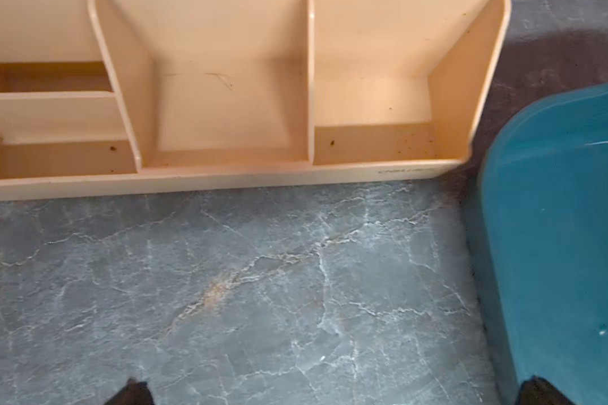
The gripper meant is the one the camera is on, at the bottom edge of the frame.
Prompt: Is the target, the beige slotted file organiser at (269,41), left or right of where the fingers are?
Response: Left

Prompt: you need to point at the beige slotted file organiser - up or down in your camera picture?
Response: Up

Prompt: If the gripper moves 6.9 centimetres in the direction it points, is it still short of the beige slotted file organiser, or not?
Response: Yes

